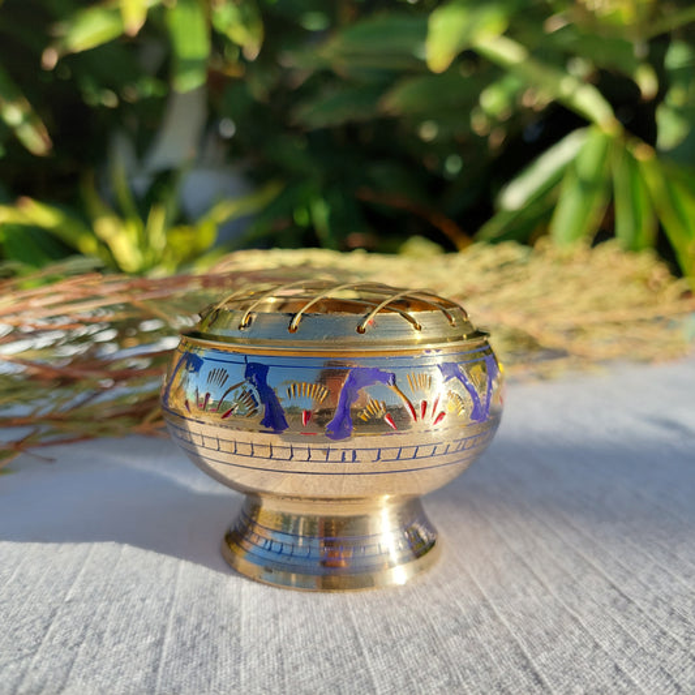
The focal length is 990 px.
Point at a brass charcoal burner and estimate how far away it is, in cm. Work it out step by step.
Location: (331, 424)
Edges: (222, 547), (477, 330)
Size in the image = √((477 − 222)² + (547 − 330)²) = 335 px
True size ≈ 7.1 cm
Distance = focal length × true size ÷ size in the image = 990 × 7.1 ÷ 335 = 21.0 cm
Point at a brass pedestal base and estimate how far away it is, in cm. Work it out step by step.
Location: (331, 541)
Edges: (222, 544), (436, 541)
Size in the image = √((436 − 222)² + (544 − 541)²) = 214 px
True size ≈ 4.7 cm
Distance = focal length × true size ÷ size in the image = 990 × 4.7 ÷ 214 = 21.7 cm
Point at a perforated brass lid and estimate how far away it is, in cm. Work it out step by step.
Location: (334, 317)
Edges: (201, 317), (483, 333)
Size in the image = √((483 − 201)² + (333 − 317)²) = 282 px
True size ≈ 6.0 cm
Distance = focal length × true size ÷ size in the image = 990 × 6.0 ÷ 282 = 21.1 cm
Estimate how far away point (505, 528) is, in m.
0.246
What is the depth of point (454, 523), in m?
0.250
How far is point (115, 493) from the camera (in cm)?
26.7
